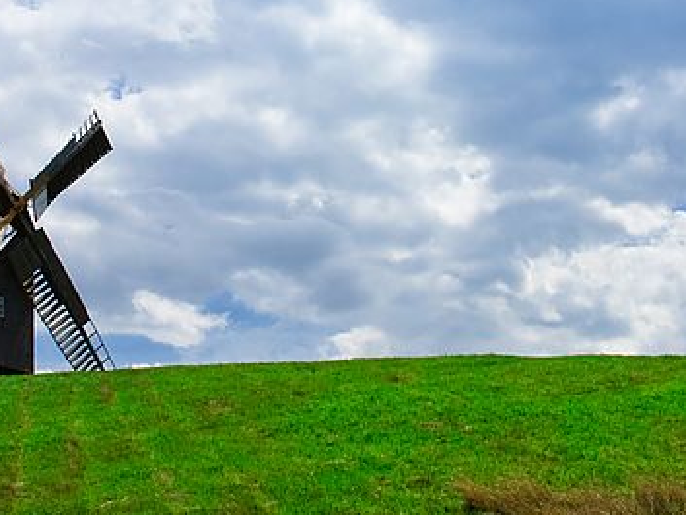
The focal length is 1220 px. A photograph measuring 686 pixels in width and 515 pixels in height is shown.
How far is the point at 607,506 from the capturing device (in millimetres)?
20751

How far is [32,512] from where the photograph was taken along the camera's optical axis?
2410 cm

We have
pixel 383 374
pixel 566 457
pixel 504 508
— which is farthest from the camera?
pixel 383 374

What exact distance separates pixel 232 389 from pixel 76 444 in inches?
358

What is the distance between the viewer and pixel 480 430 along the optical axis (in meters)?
31.3

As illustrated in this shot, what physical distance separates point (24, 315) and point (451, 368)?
82.8ft

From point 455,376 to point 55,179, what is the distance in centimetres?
2718

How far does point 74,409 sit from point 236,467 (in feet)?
40.7

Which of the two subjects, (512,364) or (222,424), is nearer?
(222,424)

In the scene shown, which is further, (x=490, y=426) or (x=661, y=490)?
(x=490, y=426)

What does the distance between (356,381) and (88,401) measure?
342 inches

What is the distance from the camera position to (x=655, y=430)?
30.6 metres

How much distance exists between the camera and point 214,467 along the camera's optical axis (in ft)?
91.2

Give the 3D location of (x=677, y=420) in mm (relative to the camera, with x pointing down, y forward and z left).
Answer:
(4151, 31774, -8583)

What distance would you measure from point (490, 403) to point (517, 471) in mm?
9249

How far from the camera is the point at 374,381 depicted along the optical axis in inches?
1585

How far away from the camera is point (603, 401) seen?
35.0 meters

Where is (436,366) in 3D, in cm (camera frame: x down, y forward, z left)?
(380, 4378, -331)

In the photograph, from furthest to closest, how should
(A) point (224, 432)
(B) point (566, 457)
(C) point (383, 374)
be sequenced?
(C) point (383, 374), (A) point (224, 432), (B) point (566, 457)

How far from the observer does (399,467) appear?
88.3 feet

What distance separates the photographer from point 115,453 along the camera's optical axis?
30.3 metres

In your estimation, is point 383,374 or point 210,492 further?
point 383,374

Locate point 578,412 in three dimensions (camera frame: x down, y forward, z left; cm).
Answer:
(414, 3329, -632)
